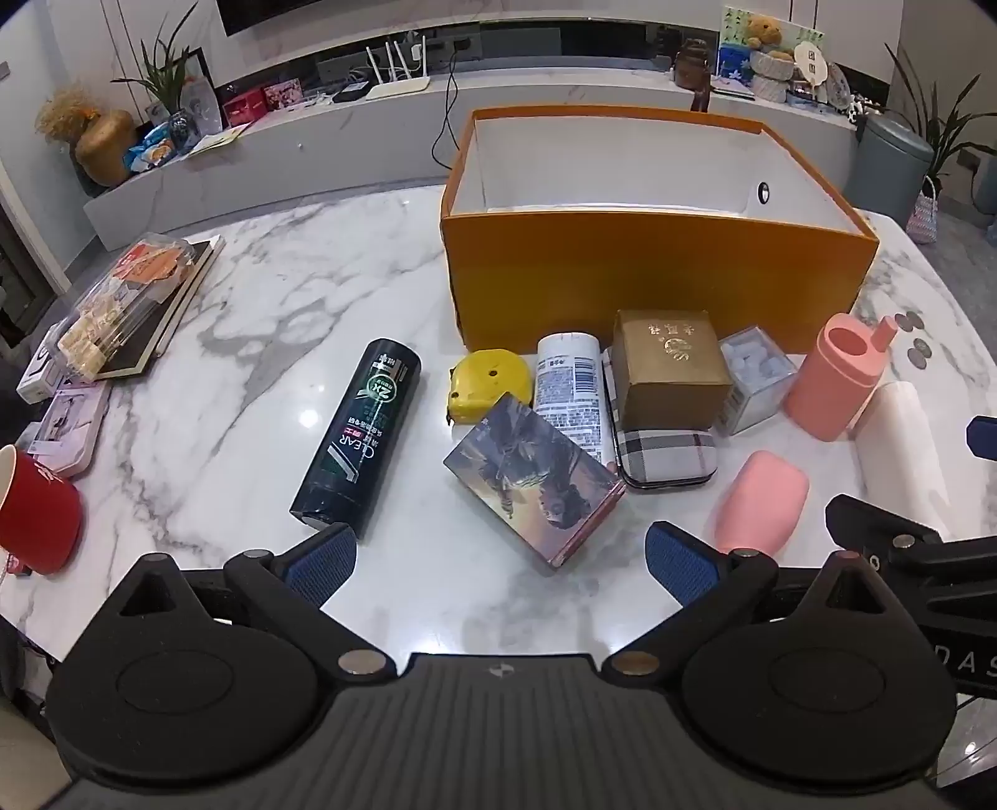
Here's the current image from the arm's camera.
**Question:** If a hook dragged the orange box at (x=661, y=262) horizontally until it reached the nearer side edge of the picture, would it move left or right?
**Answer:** right

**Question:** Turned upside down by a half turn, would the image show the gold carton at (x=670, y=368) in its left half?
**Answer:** yes

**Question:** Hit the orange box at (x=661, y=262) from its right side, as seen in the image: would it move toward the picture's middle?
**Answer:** yes

